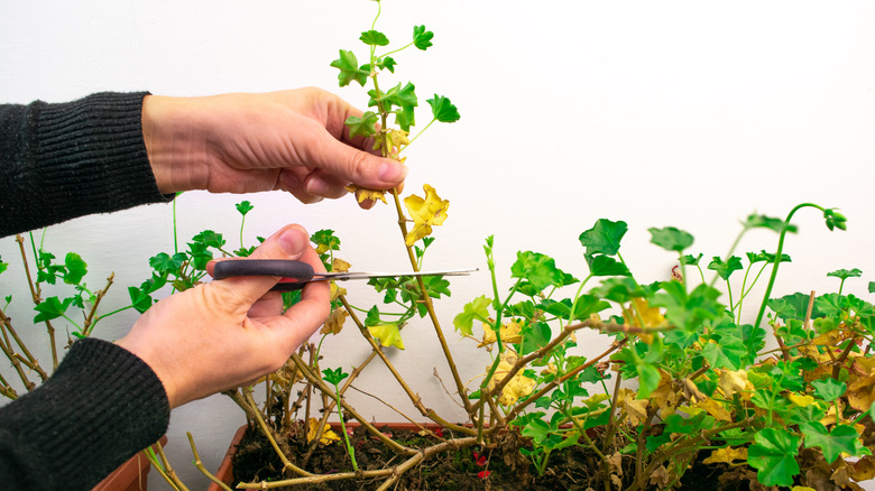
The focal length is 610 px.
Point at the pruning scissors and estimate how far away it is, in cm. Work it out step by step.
Position in the image: (305, 272)
Edge pixels: (213, 270), (476, 270)
Size in pixels = 476 - 213 = 263 px
Physical size ≈ 16.6 cm
Depth = focal length × physical size / size in pixels = 610 × 16.6 / 263 = 38.5 cm
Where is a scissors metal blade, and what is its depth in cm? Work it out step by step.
Position in the image: (387, 275)
Edge pixels: (311, 279), (477, 270)
Size in pixels = √((477 - 311)² + (279 - 270)²) = 166 px
Physical size ≈ 11.5 cm
Depth = focal length × physical size / size in pixels = 610 × 11.5 / 166 = 42.3 cm
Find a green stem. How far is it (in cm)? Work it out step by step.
Position in the image: (779, 259)
Edge pixels: (754, 326), (802, 203)
Size in pixels = √((802 - 754)² + (326 - 203)²) = 132 px
Physical size ≈ 7.5 cm
Depth = focal length × physical size / size in pixels = 610 × 7.5 / 132 = 34.7 cm
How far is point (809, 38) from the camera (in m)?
0.514
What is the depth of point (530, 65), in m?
0.522
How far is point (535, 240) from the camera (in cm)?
54.9
